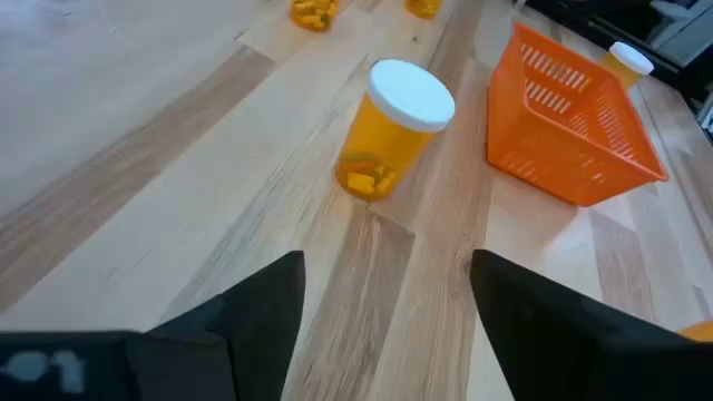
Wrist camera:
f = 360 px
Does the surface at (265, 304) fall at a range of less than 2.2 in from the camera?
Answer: No
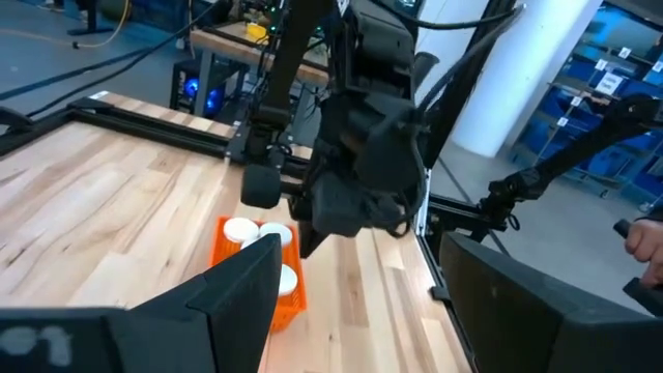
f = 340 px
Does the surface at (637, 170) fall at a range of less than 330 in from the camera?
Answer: Yes
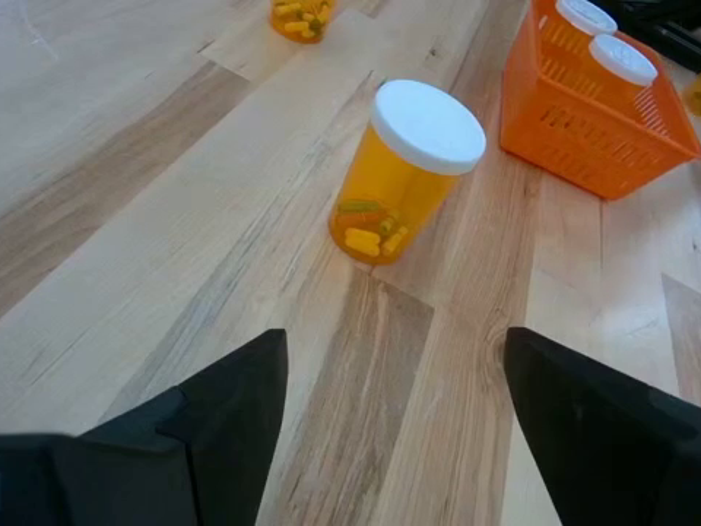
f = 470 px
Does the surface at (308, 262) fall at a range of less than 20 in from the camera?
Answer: Yes
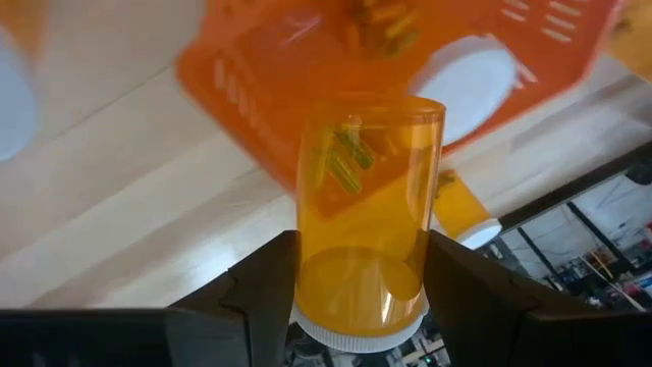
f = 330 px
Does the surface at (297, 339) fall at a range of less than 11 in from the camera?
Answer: No
